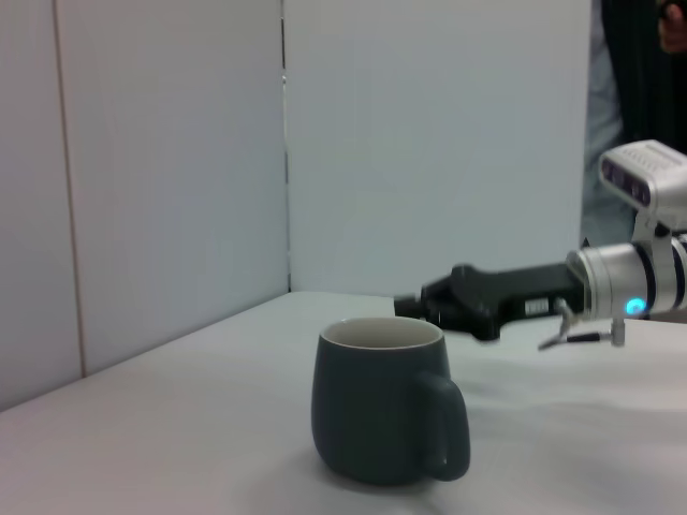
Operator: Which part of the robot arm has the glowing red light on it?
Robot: The glowing light is blue, on the silver section.
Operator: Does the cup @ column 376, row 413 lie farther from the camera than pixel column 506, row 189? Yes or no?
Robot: No.
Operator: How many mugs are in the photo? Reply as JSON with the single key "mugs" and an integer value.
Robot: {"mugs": 1}
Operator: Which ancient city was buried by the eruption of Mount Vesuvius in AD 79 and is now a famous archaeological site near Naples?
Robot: The city was Pompeii.
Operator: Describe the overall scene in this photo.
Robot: A dark mug with a pale interior stands on a white surface, with white panels behind it. A silver and black robot arm reaches in from the right, its black end just behind the mug. Part of a person in dark clothing can be seen at the upper right.
